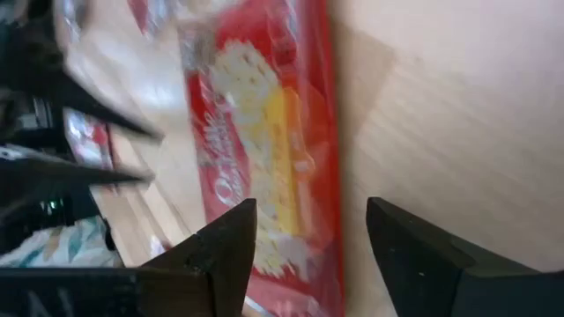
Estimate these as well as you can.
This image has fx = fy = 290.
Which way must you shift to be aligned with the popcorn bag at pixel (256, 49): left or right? Left
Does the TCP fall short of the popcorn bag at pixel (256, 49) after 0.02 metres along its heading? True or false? True
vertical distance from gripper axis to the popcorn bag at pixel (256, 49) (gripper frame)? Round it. 0.06 metres up
